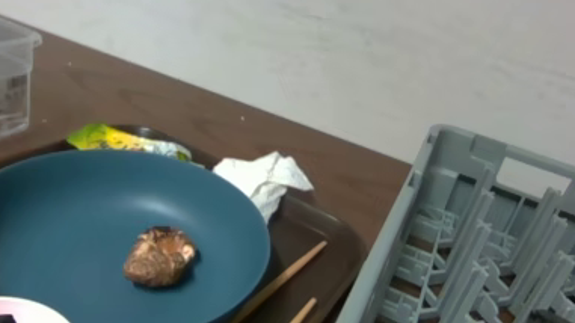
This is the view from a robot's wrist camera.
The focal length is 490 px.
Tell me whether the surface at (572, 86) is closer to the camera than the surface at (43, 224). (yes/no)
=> no
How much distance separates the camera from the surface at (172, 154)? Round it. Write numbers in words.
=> forty-four centimetres
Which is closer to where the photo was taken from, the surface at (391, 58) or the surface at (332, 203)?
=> the surface at (332, 203)
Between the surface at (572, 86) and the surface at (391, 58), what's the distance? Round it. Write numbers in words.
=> nineteen centimetres
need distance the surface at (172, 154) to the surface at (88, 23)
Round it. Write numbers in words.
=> forty-two centimetres
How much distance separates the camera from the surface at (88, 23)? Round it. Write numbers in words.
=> seventy-four centimetres
